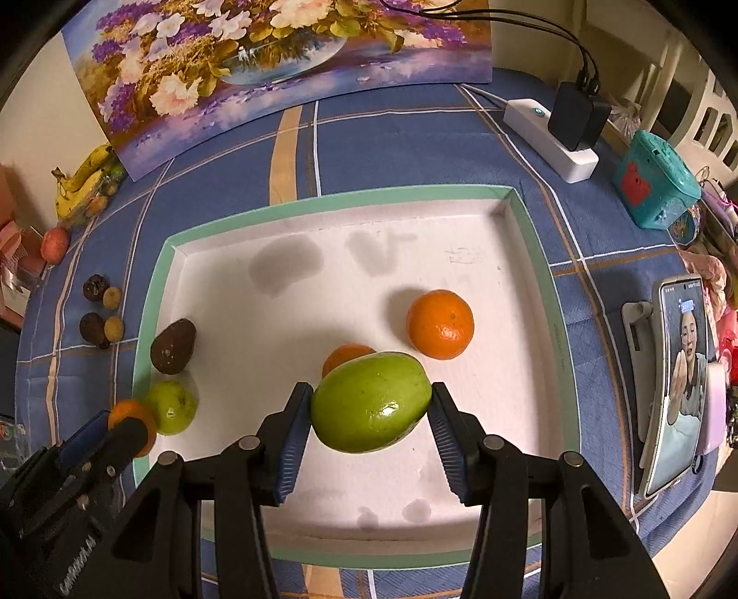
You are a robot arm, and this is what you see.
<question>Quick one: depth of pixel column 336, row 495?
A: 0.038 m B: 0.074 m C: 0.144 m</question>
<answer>C</answer>
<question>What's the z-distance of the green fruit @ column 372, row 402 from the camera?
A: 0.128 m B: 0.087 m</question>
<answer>B</answer>
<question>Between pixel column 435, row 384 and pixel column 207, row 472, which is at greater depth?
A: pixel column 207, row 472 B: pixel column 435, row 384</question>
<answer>B</answer>
